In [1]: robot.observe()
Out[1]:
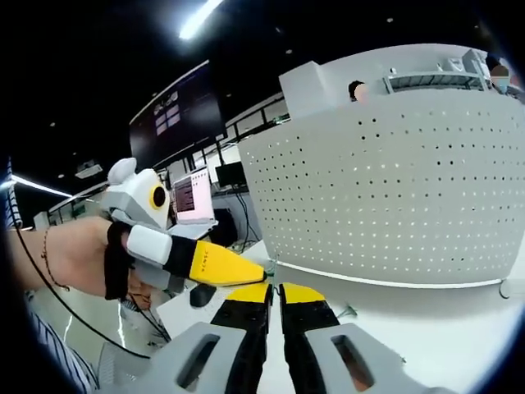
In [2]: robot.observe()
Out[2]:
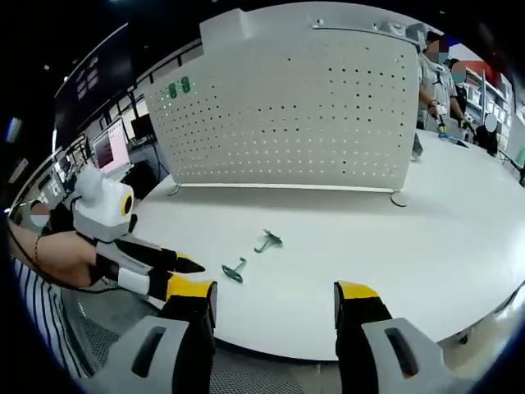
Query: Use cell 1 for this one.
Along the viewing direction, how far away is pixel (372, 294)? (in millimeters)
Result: 285 millimeters
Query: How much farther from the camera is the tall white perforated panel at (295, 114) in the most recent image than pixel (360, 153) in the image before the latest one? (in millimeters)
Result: 64 millimeters
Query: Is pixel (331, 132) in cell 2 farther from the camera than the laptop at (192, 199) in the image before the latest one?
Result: No
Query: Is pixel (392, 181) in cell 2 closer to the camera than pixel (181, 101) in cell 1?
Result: Yes
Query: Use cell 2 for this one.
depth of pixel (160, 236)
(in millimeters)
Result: 368 millimeters
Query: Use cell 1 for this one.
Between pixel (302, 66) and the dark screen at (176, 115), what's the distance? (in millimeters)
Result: 2837 millimeters
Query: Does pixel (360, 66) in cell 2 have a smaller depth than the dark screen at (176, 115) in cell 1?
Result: Yes
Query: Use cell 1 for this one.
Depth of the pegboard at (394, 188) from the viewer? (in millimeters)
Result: 240 millimeters
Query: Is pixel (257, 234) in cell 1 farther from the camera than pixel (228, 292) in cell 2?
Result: Yes
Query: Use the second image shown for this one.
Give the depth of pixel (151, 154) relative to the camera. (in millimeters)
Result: 1995 millimeters
